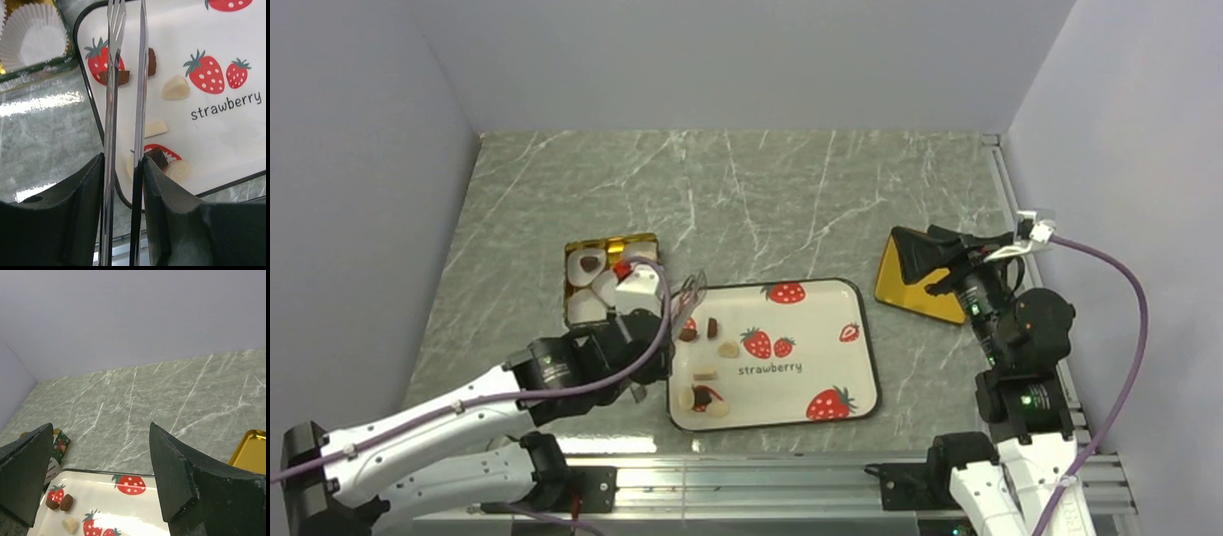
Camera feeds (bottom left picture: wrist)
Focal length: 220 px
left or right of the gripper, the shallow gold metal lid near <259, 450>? I'd say right.
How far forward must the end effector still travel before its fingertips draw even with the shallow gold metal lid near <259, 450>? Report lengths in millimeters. Close to 104mm.
